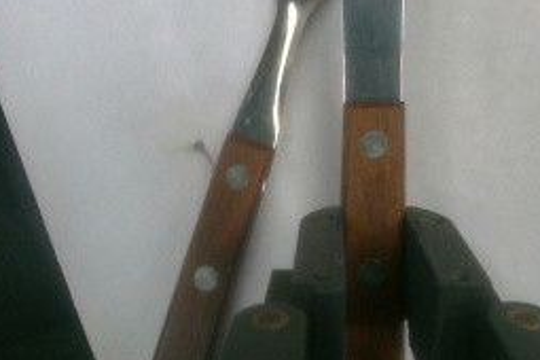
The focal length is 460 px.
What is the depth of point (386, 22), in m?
0.087
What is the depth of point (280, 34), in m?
0.130
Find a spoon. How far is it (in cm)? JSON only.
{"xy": [200, 291], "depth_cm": 11.8}
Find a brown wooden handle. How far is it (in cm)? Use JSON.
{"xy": [246, 157], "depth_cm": 12.1}
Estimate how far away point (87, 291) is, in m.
0.124
